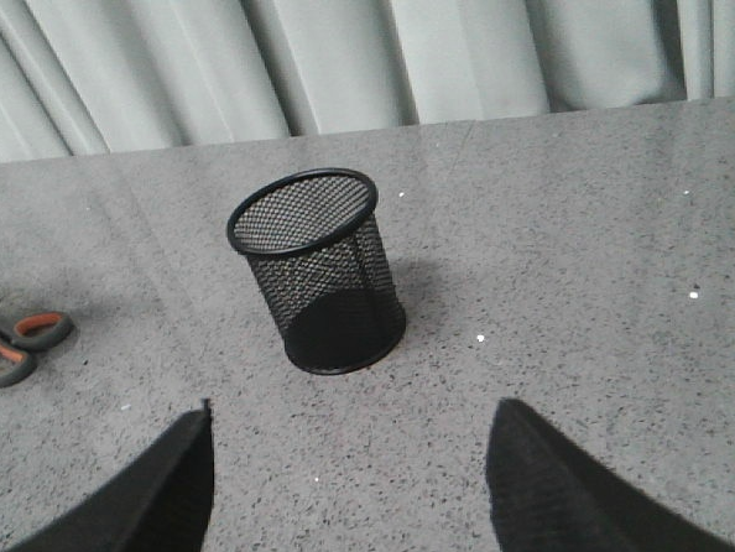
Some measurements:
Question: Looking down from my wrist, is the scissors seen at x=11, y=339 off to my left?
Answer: Yes.

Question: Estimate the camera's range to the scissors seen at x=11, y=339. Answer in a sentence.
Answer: Seen from the camera, the scissors seen at x=11, y=339 lie at a depth of 18.8 in.

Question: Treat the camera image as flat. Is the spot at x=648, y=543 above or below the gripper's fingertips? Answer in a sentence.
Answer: The spot at x=648, y=543 appears below the gripper's fingertips in the camera image.

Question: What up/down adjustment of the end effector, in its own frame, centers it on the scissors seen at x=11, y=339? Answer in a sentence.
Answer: The TCP, moving up or down in the end effector's frame to center on the scissors seen at x=11, y=339, needs to go 5.4 in down.

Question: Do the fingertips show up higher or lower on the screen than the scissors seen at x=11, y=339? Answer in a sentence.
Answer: In the image, the fingertips appear lower than the scissors seen at x=11, y=339.

